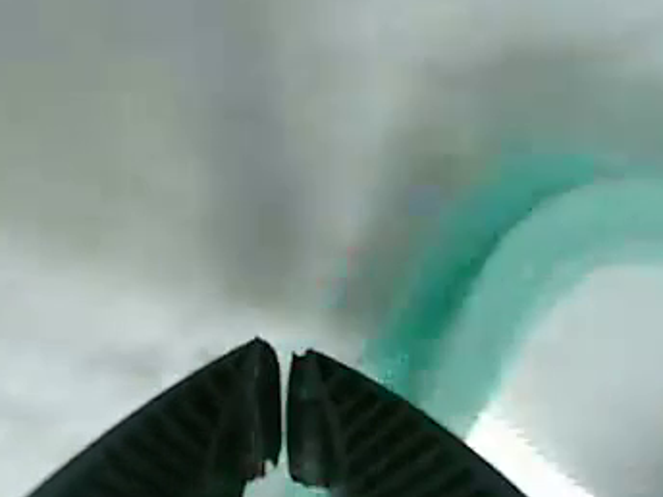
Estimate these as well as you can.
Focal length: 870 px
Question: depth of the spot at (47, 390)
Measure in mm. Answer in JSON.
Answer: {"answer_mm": 149}

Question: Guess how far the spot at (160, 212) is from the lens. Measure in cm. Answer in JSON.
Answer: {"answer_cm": 14.1}

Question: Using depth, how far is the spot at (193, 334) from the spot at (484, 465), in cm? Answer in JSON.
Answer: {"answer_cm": 6.2}

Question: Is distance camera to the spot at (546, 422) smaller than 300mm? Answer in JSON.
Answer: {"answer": true}

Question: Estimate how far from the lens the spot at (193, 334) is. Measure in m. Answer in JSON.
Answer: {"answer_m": 0.149}

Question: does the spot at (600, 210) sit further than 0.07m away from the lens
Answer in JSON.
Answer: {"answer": true}

